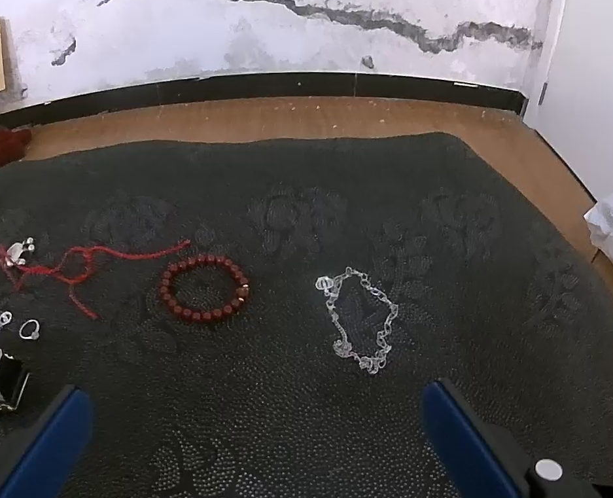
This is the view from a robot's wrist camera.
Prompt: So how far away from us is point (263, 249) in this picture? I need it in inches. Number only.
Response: 12.9

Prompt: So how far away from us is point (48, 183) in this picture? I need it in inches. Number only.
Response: 15.4

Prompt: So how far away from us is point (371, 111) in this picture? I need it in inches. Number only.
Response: 58.9

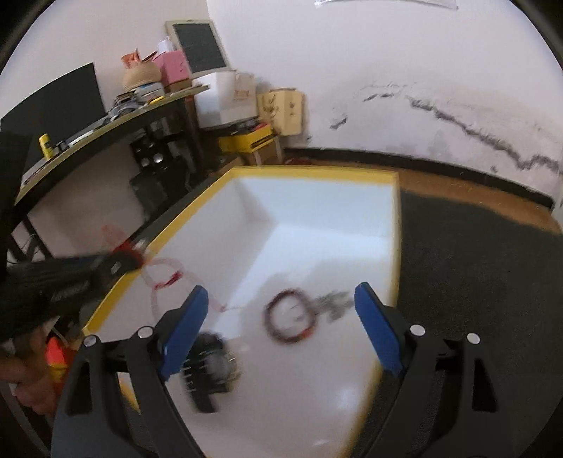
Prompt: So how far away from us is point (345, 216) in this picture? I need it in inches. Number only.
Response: 11.3

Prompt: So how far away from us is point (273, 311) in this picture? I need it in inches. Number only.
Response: 9.5

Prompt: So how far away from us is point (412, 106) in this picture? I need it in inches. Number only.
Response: 40.5

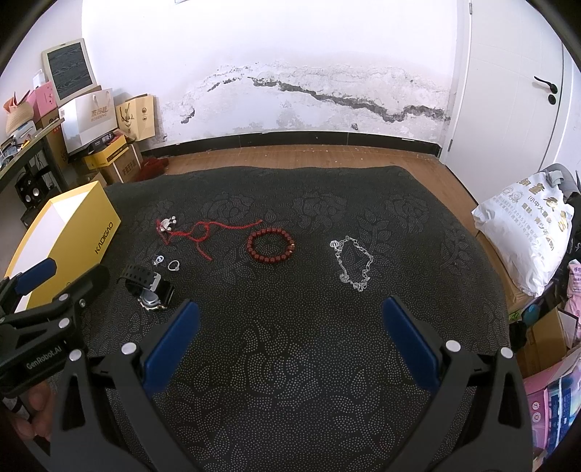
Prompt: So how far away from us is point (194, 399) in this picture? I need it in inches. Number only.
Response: 6.8

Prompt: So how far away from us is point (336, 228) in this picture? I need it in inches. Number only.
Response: 13.3

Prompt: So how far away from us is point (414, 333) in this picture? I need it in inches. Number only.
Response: 3.0

